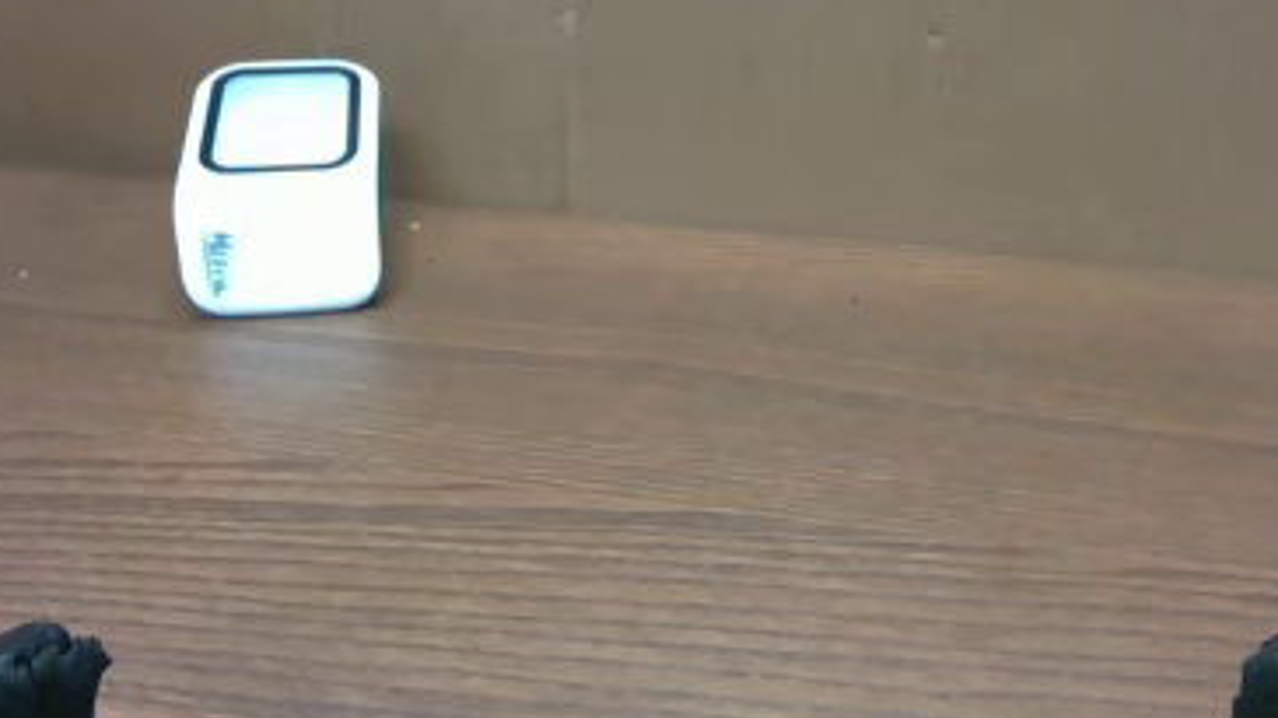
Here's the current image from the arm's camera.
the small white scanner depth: 20.2in
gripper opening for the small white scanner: 3.5in
